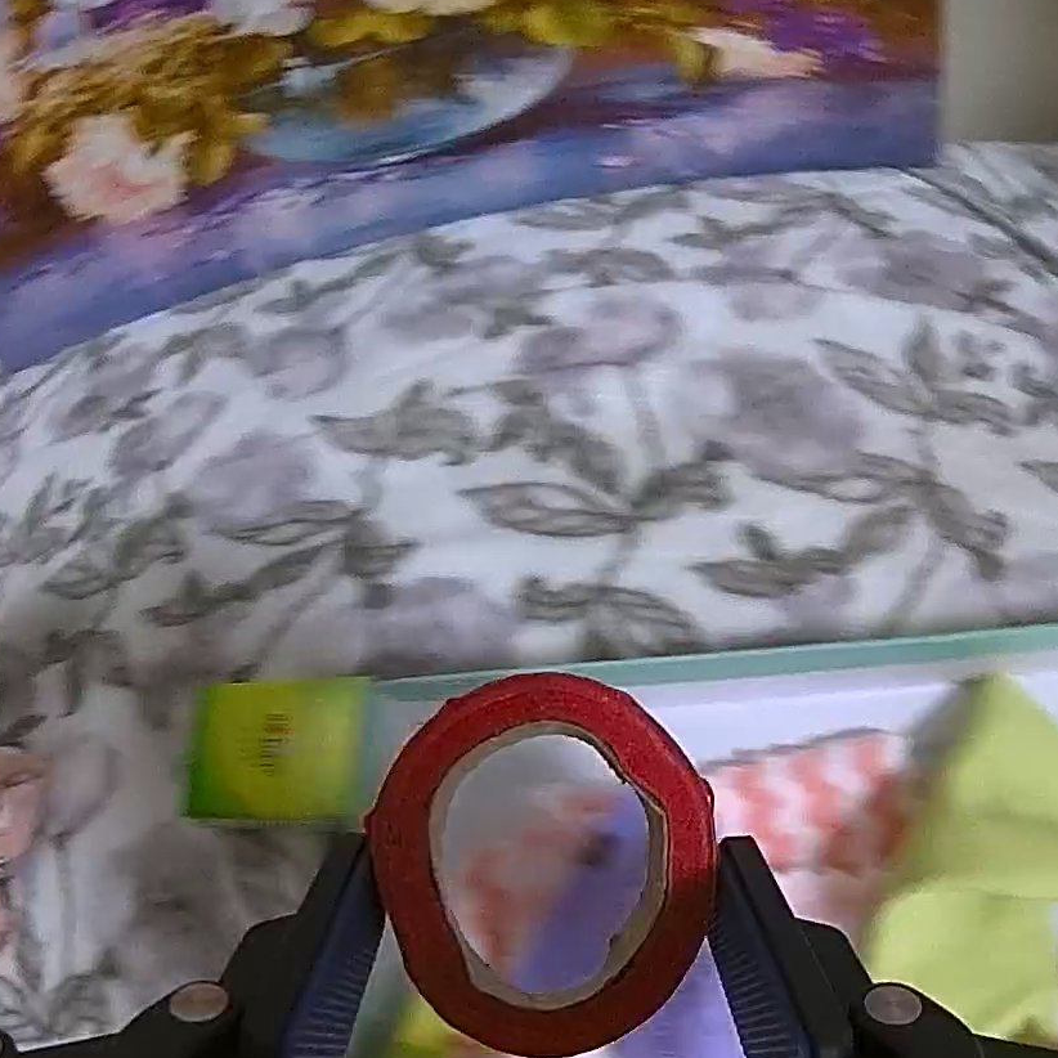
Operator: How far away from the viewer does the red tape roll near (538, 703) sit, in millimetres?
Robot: Its depth is about 117 millimetres.
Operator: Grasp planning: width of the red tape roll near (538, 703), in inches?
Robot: Something like 2.0 inches.
